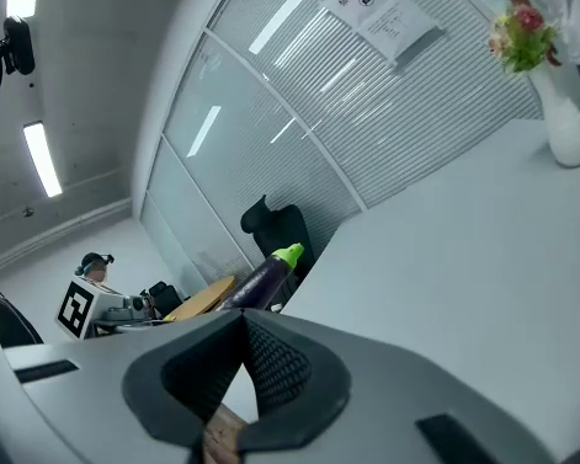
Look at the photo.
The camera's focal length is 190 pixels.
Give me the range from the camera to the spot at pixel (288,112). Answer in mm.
Its depth is about 980mm.

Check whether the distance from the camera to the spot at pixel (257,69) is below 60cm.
no

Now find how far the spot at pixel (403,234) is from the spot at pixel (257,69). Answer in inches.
47.0in or so.

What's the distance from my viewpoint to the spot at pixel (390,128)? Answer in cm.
Roughly 81.1cm from the viewpoint.

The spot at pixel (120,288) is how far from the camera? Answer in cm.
Estimated at 238.3cm.

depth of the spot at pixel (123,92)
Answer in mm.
Depth: 1516mm.

